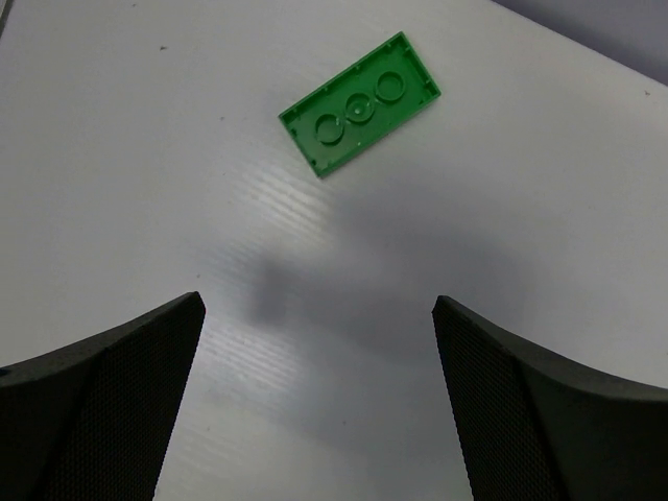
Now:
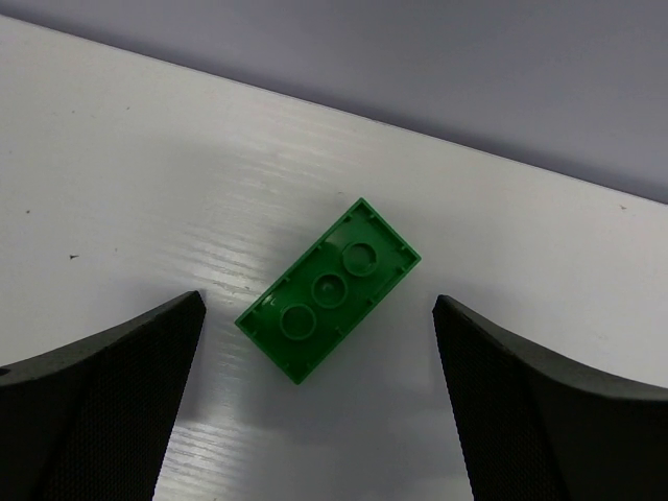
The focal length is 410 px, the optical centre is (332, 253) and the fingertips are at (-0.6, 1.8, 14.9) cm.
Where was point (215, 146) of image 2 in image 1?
out of view
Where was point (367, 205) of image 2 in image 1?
[405, 38]
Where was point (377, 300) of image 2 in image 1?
[397, 123]
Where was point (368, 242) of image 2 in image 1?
[399, 72]
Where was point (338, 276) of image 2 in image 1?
[368, 96]
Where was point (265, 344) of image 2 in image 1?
[299, 140]
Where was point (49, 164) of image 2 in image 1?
out of view
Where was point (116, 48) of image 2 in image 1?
out of view
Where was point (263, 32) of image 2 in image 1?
out of view
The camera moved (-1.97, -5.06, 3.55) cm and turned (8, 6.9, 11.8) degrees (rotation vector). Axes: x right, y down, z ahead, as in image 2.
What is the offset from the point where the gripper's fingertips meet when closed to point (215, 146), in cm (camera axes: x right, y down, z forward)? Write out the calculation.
Same point in image 1: out of view, so can't triangulate
Estimated depth ≈ 15.1 cm
Right of the camera = (x - centre x) · depth / focal length = (215 - 332) · 15.1 / 410 = -4.3 cm
Down from the camera = (y - centre y) · depth / focal length = (146 - 253) · 15.1 / 410 = -3.9 cm
Offset = (right, down, depth) - fingertips = (-4.3, -3.9, 15.1) - (-0.6, 1.8, 14.9) = (-3.7, -5.7, 0.2) cm
Would the fingertips close on that exact spot? no
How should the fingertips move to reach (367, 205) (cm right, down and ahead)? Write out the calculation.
Same point in image 1: (405, 38)
Lens distortion: small
With the camera's turn undone = (405, 38) rotated by (-8, -6.9, -11.8) degrees = (316, 103)
Disparity in y = 103 - 205 = -102 px
Pixels from centre = 103 - 253 = -150 px
Depth = (focal length · move down - pixels from centre · move ahead) / disparity = (410 · (-5.06) - (-150) · 3.55) / (-102) = (-2074.6 - (-532.5)) / (-102) = -1542.1 / (-102) = 15.1 cm
Right of the camera = (x - centre x) · depth / focal length = (367 - 332) · 15.1 / 410 = 1.3 cm
Down from the camera = (y - centre y) · depth / focal length = (205 - 253) · 15.1 / 410 = -1.8 cm
Offset = (right, down, depth) - fingertips = (1.3, -1.8, 15.1) - (-0.6, 1.8, 14.9) = (1.9, -3.6, 0.2) cm
Would the fingertips close on that exact spot? no
